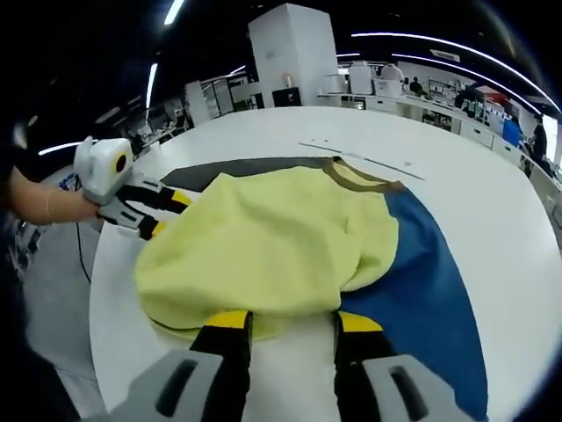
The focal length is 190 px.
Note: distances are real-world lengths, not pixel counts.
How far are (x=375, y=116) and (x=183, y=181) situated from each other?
2.503 feet

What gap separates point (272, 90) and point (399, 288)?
317.7cm

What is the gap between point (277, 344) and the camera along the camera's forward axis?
11.7 cm

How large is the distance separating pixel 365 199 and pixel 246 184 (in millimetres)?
174

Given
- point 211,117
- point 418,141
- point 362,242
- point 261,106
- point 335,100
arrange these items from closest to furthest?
point 362,242 → point 418,141 → point 335,100 → point 261,106 → point 211,117

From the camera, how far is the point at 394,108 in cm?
148.4

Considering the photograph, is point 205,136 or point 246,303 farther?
point 205,136

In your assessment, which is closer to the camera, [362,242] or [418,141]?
[362,242]

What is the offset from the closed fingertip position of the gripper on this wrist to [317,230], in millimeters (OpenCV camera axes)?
(10, -52, 15)

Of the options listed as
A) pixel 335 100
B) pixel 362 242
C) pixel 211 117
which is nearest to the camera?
pixel 362 242

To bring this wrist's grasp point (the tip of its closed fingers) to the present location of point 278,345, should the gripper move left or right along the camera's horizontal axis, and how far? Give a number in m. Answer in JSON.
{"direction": "left", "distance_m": 0.020}

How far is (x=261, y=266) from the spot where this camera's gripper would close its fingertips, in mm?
42

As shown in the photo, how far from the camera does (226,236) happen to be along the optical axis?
0.526 ft

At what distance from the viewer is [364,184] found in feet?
0.799

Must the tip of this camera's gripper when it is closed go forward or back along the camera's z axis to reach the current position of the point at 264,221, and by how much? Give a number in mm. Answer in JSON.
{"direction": "forward", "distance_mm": 47}

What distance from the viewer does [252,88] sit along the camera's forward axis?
261.7 centimetres

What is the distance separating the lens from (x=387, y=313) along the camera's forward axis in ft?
0.379

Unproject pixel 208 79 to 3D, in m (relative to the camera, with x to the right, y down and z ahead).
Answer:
(-2.702, -4.872, 4.251)

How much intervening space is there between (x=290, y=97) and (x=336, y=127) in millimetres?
2169

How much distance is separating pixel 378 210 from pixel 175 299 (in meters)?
0.213

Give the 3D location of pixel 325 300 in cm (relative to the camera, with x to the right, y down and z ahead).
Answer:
(2.3, 4.8, 11.2)

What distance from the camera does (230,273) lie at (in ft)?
0.417

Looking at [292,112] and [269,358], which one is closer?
[269,358]

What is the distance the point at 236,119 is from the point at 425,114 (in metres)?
4.266

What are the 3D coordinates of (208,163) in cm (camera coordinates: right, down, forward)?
(-20.7, -15.9, 42.0)

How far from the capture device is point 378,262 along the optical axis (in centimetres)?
13.3

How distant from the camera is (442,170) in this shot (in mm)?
266
